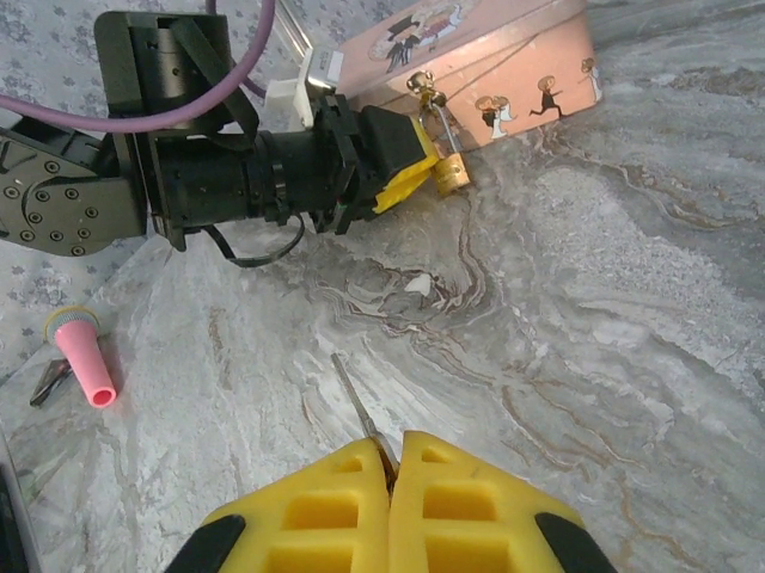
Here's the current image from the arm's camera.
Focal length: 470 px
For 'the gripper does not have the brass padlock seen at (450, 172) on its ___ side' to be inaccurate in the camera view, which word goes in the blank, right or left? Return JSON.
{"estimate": "right"}
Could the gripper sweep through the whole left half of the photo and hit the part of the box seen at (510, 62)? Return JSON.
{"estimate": "no"}
